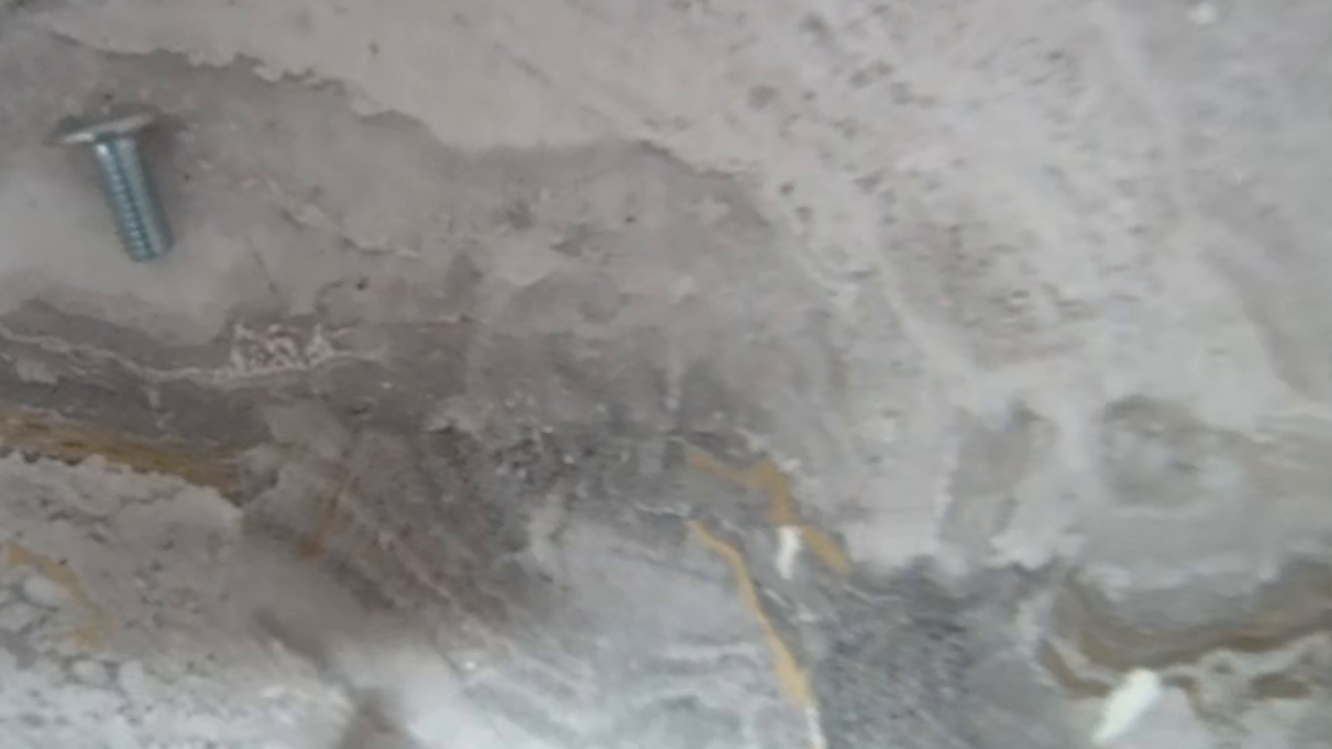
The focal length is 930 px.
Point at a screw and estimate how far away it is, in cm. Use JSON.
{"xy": [109, 140], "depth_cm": 9.9}
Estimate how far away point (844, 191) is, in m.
0.12
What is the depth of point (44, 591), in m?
0.11
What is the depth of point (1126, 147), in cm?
12.6
